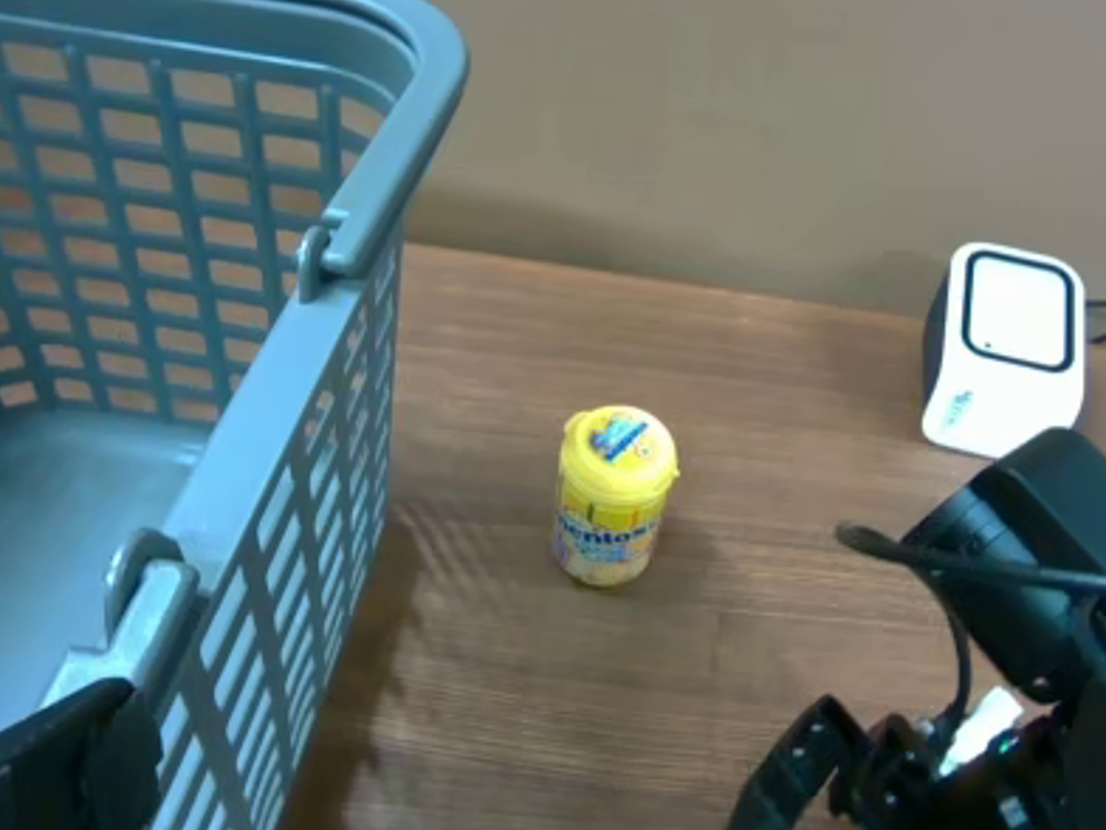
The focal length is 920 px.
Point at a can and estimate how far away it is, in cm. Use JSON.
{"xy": [616, 470], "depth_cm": 43.5}
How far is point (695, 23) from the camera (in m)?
0.571
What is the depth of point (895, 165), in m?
0.624
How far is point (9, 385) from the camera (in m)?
0.474
